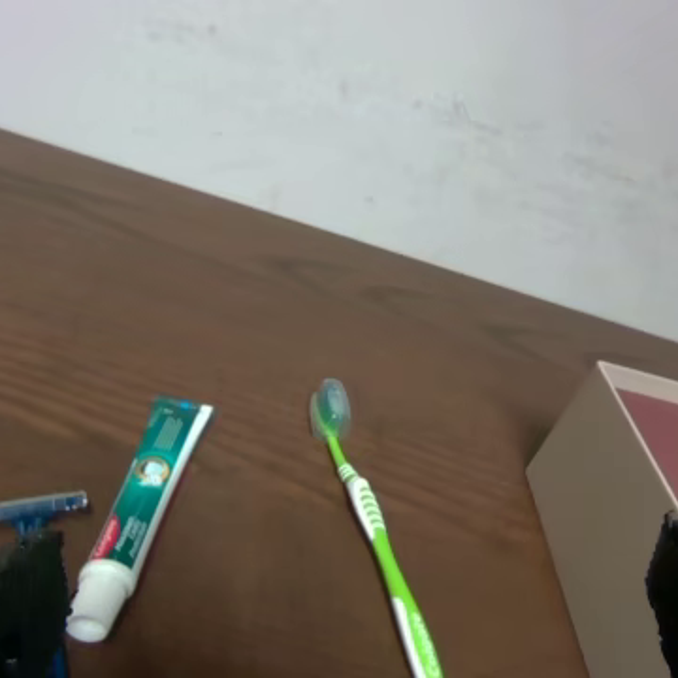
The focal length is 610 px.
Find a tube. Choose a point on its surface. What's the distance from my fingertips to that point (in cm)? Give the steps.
Where the fingertips would meet: pixel (341, 556), depth ≈ 9.5 cm
Tube: pixel (177, 422), depth ≈ 32.4 cm
Ahead = object depth - fingertip depth = 32.4 - 9.5 = 22.9 cm
Right of the fingertips ≈ -8.9 cm
Down from the fingertips ≈ 1.0 cm
Straight-line distance = sqrt(ahead^2 + right^2 + down^2) = sqrt(22.9^2 + (-8.9)^2 + 1.0^2) = 24.6 cm
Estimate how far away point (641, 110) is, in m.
0.538
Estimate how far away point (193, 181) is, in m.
0.603
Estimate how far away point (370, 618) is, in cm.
27.5
